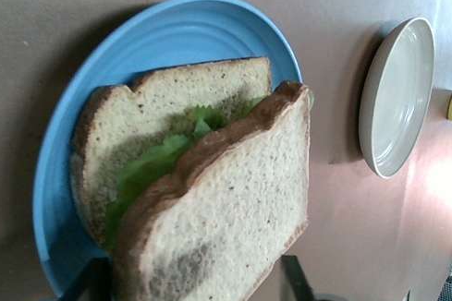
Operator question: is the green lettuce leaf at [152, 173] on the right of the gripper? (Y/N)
N.

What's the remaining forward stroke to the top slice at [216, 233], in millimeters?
About 5 mm, forward only.

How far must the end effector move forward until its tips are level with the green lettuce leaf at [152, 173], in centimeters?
1.0 cm ahead.

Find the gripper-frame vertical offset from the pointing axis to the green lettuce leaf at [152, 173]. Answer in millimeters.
The gripper should go 43 mm up.

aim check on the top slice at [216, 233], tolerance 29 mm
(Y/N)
Y.

